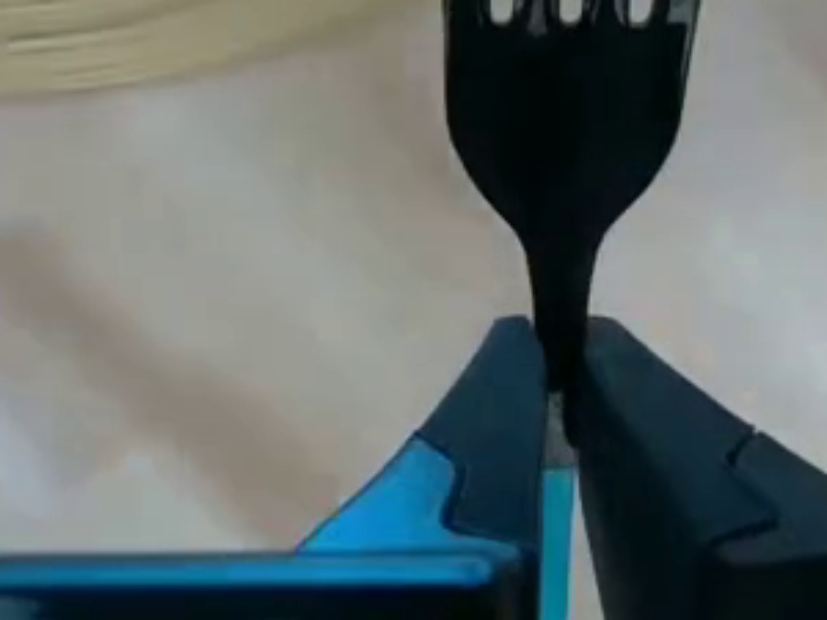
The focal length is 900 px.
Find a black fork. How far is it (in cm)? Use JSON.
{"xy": [563, 86], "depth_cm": 9.6}
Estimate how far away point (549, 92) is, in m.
0.097
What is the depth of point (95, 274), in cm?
16.5
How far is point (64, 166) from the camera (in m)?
0.157
